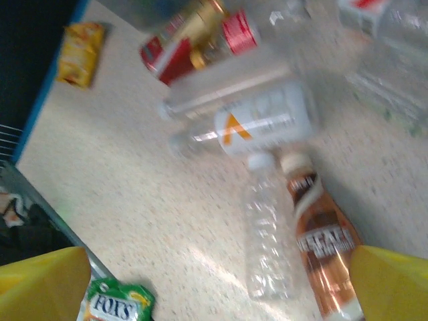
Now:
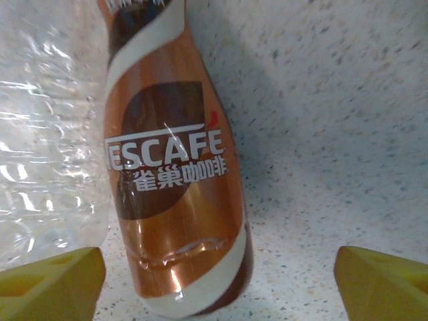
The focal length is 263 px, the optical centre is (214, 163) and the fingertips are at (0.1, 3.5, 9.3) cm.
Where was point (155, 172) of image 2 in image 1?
[323, 249]
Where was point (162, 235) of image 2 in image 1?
[329, 277]
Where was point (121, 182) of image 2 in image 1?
[308, 256]
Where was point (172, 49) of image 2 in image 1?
[320, 200]
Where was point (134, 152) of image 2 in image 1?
[312, 242]
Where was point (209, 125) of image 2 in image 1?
[342, 227]
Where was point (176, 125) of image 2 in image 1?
[328, 228]
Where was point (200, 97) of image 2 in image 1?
[336, 216]
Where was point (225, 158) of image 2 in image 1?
[353, 240]
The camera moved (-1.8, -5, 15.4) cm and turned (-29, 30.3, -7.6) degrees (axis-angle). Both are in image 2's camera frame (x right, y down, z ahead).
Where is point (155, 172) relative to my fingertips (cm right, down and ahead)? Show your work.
In image 1: (323, 249)
Lens distortion: small
With the camera's turn undone = (323, 249) rotated by (29, -30.3, 7.6) degrees = (172, 112)
Parallax in y = 112 - 172 = -60 px
Pixels from centre = 112 - 163 = -51 px
Depth = (focal length · move down - pixels from centre · move ahead) / parallax = (263 · (-5) - (-51) · 15.4) / (-60) = (-1315 - (-785.4)) / (-60) = -529.6 / (-60) = 8.8 cm
Right of the camera = (x - centre x) · depth / focal length = (155 - 214) · 8.8 / 263 = -2.0 cm
Down from the camera = (y - centre y) · depth / focal length = (172 - 163) · 8.8 / 263 = 0.3 cm
Offset = (right, down, depth) - fingertips = (-2.0, 0.3, 8.8) - (0.1, 3.5, 9.3) = (-2.1, -3.2, -0.5) cm
Between the fingers? no
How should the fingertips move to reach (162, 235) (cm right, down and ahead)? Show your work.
In image 1: (329, 277)
Lens distortion: small
With the camera's turn undone = (329, 277) rotated by (29, -30.3, 7.6) degrees = (173, 136)
Parallax in y = 136 - 235 = -99 px
Pixels from centre = 136 - 163 = -27 px
Depth = (focal length · move down - pixels from centre · move ahead) / parallax = (263 · (-5) - (-27) · 15.4) / (-99) = (-1315 - (-415.8)) / (-99) = -899.2 / (-99) = 9.1 cm
Right of the camera = (x - centre x) · depth / focal length = (162 - 214) · 9.1 / 263 = -1.8 cm
Down from the camera = (y - centre y) · depth / focal length = (235 - 163) · 9.1 / 263 = 2.5 cm
Offset = (right, down, depth) - fingertips = (-1.8, 2.5, 9.1) - (0.1, 3.5, 9.3) = (-1.9, -1.0, -0.2) cm
Between the fingers? yes
